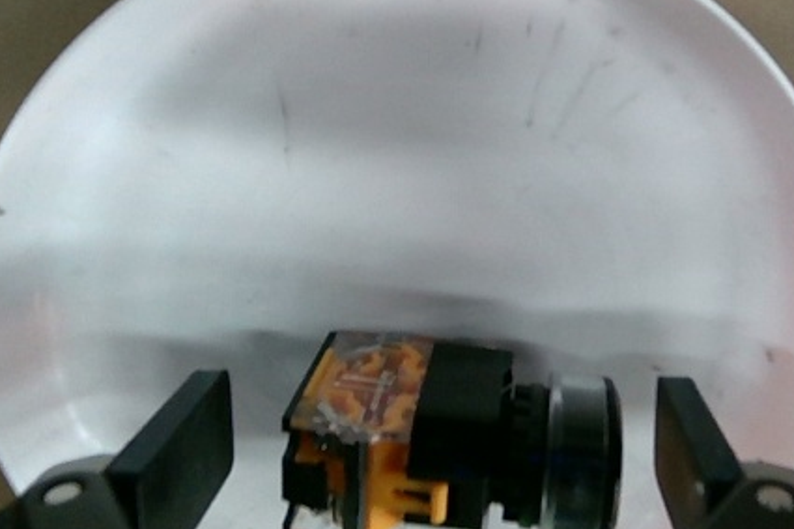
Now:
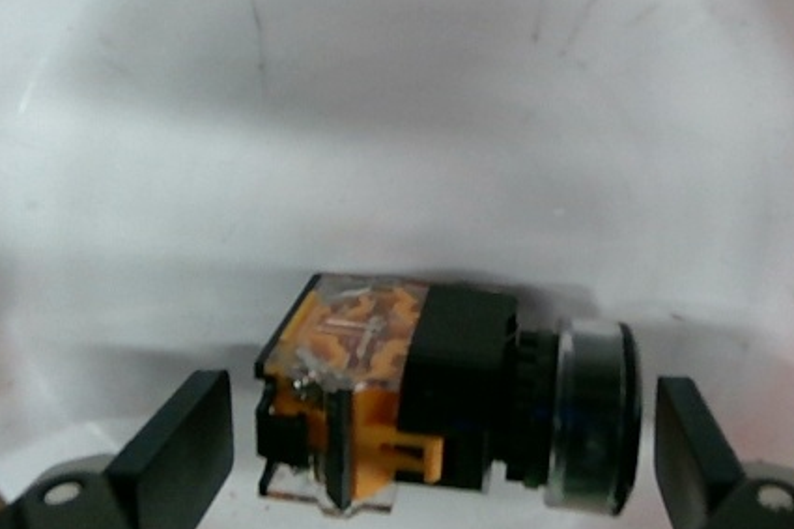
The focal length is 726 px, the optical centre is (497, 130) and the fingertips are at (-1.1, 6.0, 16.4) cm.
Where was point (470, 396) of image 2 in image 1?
[471, 446]
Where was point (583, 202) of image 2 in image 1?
[572, 265]
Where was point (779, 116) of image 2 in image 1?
[746, 191]
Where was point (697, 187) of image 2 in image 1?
[674, 252]
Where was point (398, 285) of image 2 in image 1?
[406, 341]
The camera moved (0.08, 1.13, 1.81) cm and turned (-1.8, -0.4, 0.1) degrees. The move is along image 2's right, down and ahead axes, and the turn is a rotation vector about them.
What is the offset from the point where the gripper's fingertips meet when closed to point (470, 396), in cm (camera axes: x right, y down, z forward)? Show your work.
Same point in image 1: (471, 446)
Lens distortion: small, but the point shifts too little to triangulate reliably
Estimated depth ≈ 12.5 cm
Right of the camera = (x − centre x) × depth ÷ focal length = (470 − 497) × 12.5 ÷ 726 = -0.5 cm
Down from the camera = (y − centre y) × depth ÷ focal length = (396 − 130) × 12.5 ÷ 726 = 4.6 cm
Offset = (right, down, depth) − fingertips = (-0.5, 4.6, 12.5) − (-1.1, 6.0, 16.4) = (0.6, -1.4, -3.9) cm
Would the fingertips close on that exact spot? no
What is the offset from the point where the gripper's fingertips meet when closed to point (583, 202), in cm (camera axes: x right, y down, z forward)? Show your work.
Same point in image 1: (572, 265)
Lens distortion: small
With the camera's turn undone = (572, 265) rotated by (1.8, 0.4, -0.1) degrees = (577, 241)
Parallax in y = 241 − 202 = 39 px
Pixels from centre = 241 − 130 = 111 px
Depth = (focal length × move down − pixels from centre × move ahead) ÷ parallax = (726 × 1.13 − 111 × 1.81) ÷ 39 = (820.38 − 200.91) ÷ 39 = 619.47 ÷ 39 = 15.9 cm
Right of the camera = (x − centre x) × depth ÷ focal length = (583 − 497) × 15.9 ÷ 726 = 1.9 cm
Down from the camera = (y − centre y) × depth ÷ focal length = (202 − 130) × 15.9 ÷ 726 = 1.6 cm
Offset = (right, down, depth) − fingertips = (1.9, 1.6, 15.9) − (-1.1, 6.0, 16.4) = (3.0, -4.4, -0.5) cm
Would the fingertips close on that exact spot? no
